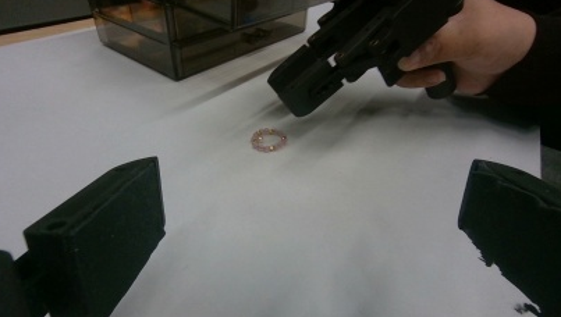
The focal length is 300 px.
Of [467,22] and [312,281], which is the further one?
[467,22]

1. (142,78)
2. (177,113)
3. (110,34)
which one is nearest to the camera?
(177,113)

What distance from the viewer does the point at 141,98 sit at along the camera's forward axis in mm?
267

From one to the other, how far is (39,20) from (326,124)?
1.350ft

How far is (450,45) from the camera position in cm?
20.3

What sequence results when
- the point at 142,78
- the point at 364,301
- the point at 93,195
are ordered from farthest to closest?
the point at 142,78
the point at 364,301
the point at 93,195

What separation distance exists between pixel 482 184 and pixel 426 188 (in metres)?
0.152

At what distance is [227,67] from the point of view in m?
0.329

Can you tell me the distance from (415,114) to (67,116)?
299mm

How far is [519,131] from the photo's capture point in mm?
274

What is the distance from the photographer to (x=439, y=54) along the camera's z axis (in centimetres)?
20.7

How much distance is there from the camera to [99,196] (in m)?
0.069

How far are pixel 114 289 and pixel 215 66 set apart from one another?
0.945 ft

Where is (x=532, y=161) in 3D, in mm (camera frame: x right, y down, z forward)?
(203, 3, 240)

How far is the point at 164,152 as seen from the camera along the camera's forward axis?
8.41 inches

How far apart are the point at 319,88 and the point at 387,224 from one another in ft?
0.329

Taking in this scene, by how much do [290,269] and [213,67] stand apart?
244 millimetres

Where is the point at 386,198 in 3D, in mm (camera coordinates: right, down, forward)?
(69, 26, 196)

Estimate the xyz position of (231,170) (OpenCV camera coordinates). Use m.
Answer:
(-0.033, 0.008, 0.205)

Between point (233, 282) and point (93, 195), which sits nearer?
point (93, 195)

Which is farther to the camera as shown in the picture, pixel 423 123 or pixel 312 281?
pixel 423 123

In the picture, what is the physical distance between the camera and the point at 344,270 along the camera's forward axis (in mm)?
154

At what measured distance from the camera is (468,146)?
25.0 centimetres
